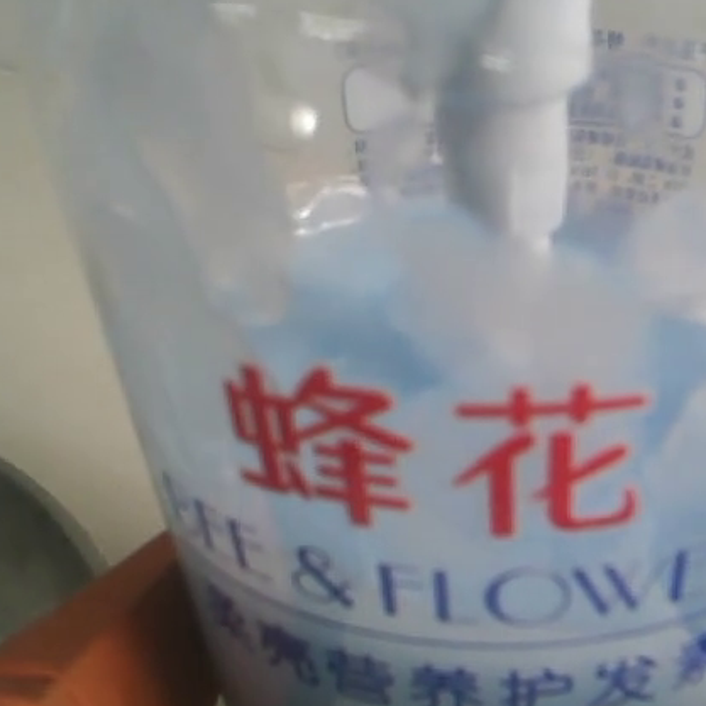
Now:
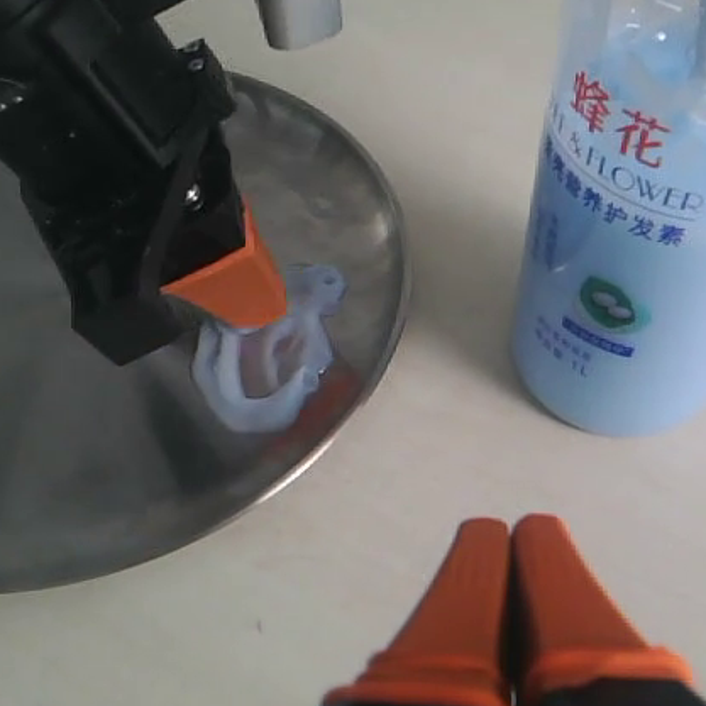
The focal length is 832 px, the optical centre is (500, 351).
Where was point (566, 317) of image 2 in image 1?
out of view
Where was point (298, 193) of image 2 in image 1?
out of view
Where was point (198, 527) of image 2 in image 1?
out of view
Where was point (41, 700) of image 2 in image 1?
out of view
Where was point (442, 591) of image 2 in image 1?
on the gripper
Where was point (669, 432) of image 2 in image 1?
out of view
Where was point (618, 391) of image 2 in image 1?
out of view
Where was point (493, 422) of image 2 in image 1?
out of view
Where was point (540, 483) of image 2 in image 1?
out of view
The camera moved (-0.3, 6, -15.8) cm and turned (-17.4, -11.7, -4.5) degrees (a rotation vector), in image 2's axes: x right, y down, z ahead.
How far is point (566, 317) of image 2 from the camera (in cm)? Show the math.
Same point in image 1: out of view, so can't triangulate
Estimated depth ≈ 28.4 cm
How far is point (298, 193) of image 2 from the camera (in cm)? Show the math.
Same point in image 1: out of view, so can't triangulate
Estimated depth ≈ 39.1 cm
